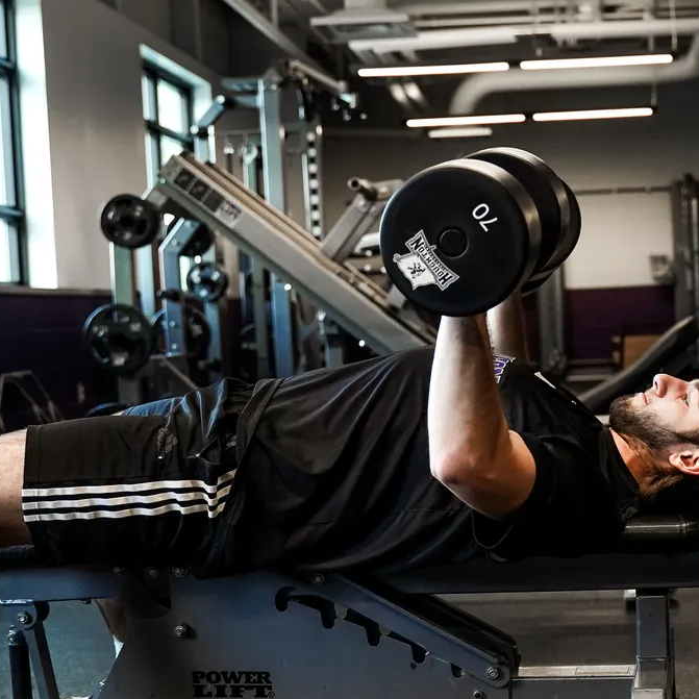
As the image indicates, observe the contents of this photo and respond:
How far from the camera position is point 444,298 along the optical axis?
1.49m

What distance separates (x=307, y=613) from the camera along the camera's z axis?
189cm

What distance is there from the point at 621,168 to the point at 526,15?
6.38 ft

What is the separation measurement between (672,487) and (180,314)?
17.4 feet

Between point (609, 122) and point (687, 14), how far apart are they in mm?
1558

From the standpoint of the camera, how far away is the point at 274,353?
7708 millimetres

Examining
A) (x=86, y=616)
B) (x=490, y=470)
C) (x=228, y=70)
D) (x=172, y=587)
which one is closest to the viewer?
(x=490, y=470)

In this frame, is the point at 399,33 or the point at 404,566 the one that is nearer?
the point at 404,566

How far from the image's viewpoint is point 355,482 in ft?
5.98

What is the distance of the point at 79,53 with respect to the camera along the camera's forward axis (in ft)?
23.9

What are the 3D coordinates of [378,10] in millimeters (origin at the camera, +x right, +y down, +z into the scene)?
(185, -2152, 8412)

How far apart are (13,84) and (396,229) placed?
569cm

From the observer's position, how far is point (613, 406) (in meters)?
1.94

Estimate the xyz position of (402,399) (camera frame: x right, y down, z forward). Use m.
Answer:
(0.08, 0.07, 1.85)

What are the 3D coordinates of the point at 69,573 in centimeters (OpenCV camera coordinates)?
(-41, 33, 192)

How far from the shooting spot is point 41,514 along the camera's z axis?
1.83 m

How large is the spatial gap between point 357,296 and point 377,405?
3942 mm

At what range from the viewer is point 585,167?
11897 mm

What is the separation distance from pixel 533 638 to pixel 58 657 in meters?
1.14

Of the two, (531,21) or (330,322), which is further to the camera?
(531,21)

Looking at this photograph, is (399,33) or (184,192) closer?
(184,192)

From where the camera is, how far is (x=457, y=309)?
1485 mm

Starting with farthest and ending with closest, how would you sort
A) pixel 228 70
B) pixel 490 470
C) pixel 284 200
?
1. pixel 228 70
2. pixel 284 200
3. pixel 490 470
